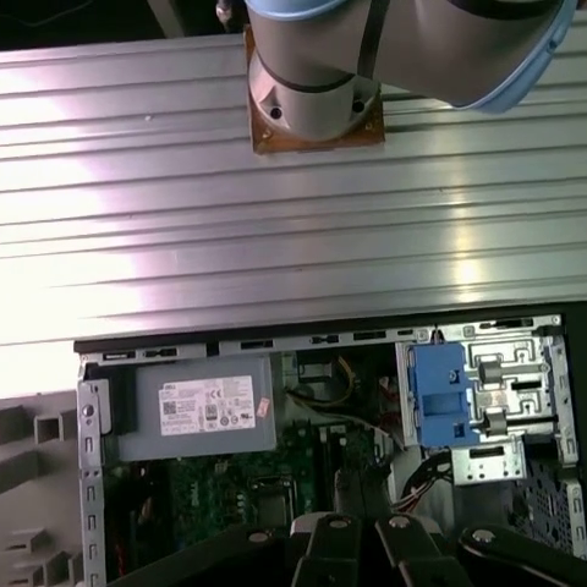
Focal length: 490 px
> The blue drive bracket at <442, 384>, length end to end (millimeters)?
81
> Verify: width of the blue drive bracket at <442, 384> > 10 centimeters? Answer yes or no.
no
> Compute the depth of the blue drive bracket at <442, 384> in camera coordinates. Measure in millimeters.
392
